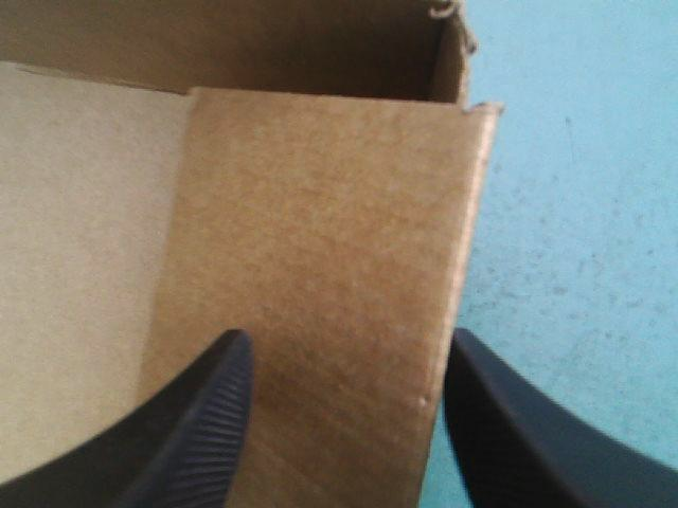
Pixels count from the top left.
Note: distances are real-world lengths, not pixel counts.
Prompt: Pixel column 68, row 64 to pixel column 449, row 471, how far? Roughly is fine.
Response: 233 mm

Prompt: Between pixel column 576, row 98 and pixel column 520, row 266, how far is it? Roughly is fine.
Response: 76 mm

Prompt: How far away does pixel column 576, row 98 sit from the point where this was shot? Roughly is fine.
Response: 226 mm

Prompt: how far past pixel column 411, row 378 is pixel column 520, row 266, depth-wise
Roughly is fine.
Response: 119 mm

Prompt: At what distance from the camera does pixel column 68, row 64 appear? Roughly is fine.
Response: 222 mm

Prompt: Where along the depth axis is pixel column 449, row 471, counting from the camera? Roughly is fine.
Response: 219 mm

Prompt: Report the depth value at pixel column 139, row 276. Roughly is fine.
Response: 231 mm

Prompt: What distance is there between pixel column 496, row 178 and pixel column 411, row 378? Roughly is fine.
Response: 142 mm

